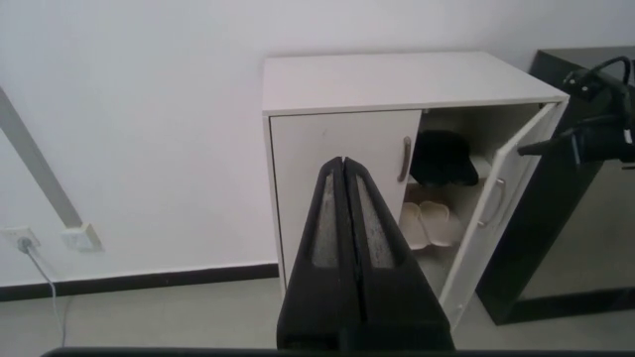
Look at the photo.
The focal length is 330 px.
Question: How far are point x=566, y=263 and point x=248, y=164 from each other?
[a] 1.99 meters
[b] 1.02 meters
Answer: b

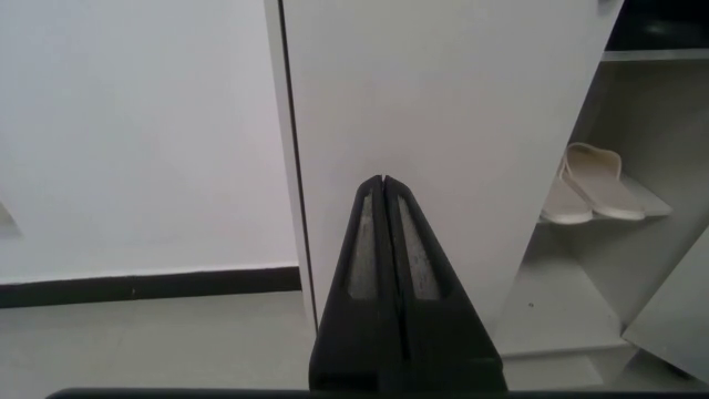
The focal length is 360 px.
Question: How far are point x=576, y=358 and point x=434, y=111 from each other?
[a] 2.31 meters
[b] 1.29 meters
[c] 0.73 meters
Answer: c

